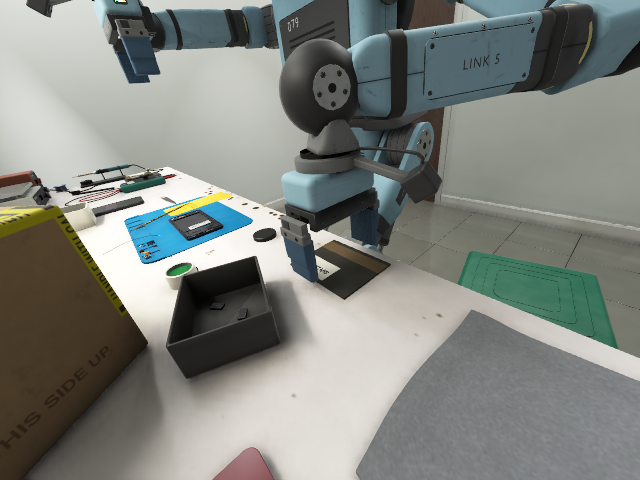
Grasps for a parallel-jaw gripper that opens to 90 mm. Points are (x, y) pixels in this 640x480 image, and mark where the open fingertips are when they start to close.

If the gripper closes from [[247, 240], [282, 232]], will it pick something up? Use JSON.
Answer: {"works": true}

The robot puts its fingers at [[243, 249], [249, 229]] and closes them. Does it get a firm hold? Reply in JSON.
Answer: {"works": false, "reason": "misses"}

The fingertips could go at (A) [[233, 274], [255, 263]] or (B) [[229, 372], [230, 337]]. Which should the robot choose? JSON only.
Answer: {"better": "B", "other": "misses"}

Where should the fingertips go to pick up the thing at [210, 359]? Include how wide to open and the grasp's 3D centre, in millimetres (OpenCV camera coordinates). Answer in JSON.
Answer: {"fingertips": [[250, 314], [287, 297]], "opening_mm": 41, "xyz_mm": [-53, 69, 263]}

